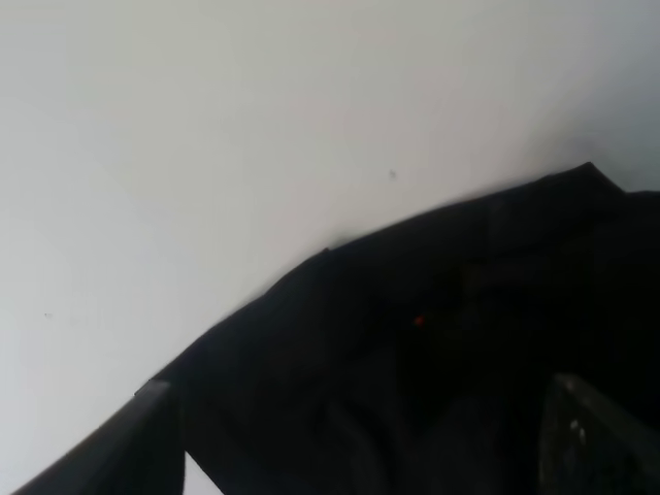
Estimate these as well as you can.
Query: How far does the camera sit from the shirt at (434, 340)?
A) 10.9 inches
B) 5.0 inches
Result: A) 10.9 inches
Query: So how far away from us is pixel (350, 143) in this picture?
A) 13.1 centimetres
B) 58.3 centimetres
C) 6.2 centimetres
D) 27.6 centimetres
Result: D) 27.6 centimetres
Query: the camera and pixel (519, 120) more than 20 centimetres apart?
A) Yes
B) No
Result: A) Yes
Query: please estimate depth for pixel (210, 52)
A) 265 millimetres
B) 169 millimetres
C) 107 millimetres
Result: A) 265 millimetres
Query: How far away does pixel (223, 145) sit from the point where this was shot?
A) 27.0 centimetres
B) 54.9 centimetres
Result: A) 27.0 centimetres
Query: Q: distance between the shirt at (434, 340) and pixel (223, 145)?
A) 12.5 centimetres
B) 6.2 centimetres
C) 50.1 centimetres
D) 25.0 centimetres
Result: A) 12.5 centimetres
